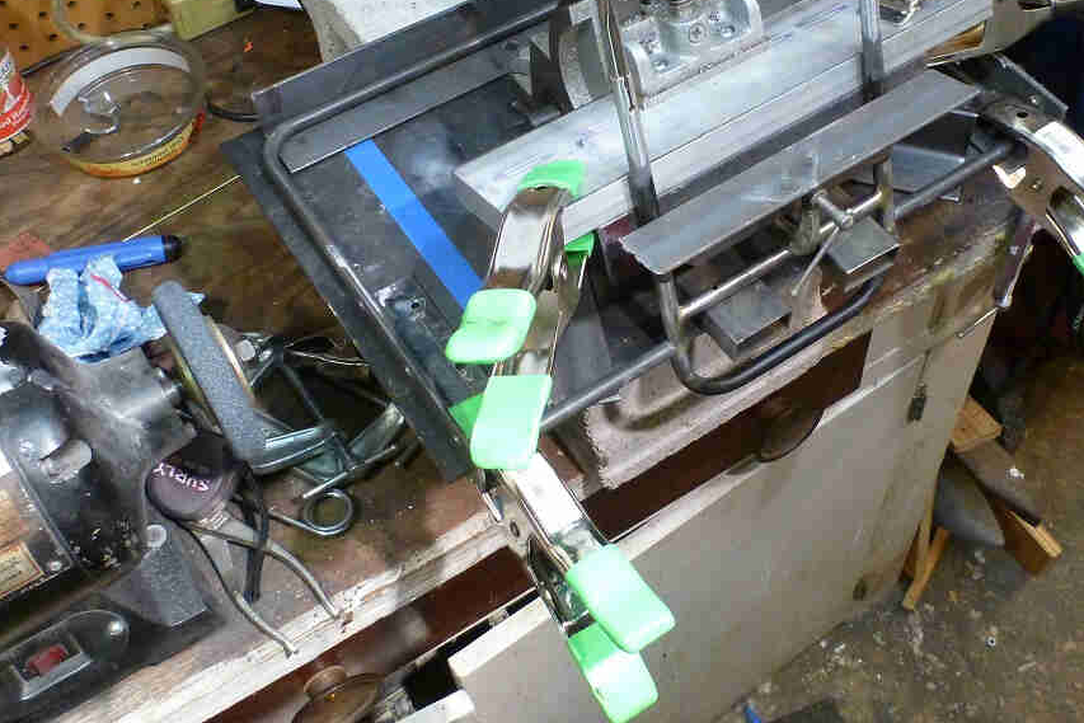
<question>What is the distance between the camera and the blue marker?</question>
<answer>About 903 millimetres.</answer>
<question>In three-dimensional space, how far apart are the surface at (708, 62) and the blue marker at pixel (94, 250)?</question>
<answer>About 449 millimetres.</answer>
<question>How far back from the lens is the surface at (353, 3)?</question>
<answer>About 947 millimetres.</answer>
<question>Along the viewing direction, how far away is the surface at (708, 62)?</question>
<answer>About 771 millimetres.</answer>
